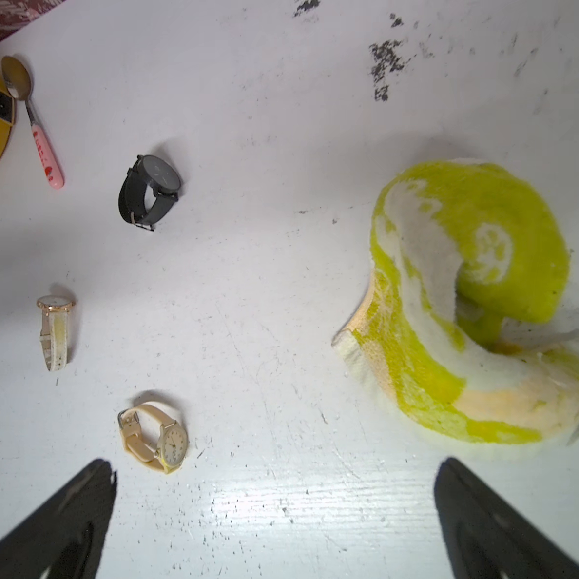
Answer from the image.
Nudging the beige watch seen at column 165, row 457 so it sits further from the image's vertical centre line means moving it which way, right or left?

Left

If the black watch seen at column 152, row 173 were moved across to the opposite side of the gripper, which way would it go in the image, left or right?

Right

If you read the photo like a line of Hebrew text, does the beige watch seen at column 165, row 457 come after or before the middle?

After

